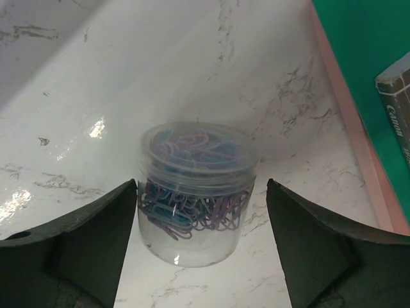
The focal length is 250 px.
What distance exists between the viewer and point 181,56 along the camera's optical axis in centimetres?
13.1

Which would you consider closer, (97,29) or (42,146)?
(97,29)

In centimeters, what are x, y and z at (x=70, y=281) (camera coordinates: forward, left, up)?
(7.9, 4.2, -4.0)

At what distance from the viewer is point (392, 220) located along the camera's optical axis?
0.171m

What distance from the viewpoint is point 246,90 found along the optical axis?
0.145 m

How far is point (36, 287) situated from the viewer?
0.209ft

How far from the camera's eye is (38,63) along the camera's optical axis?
123 millimetres

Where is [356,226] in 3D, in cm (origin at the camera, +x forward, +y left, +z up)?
(8.2, -5.0, -2.4)

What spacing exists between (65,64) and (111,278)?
0.105 meters

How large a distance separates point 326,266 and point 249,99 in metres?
0.097

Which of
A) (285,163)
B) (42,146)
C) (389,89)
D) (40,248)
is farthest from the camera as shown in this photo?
(285,163)

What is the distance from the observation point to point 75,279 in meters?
0.081

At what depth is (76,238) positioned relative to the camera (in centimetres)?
8.2

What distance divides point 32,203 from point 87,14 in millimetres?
118

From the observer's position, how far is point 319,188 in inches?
7.33
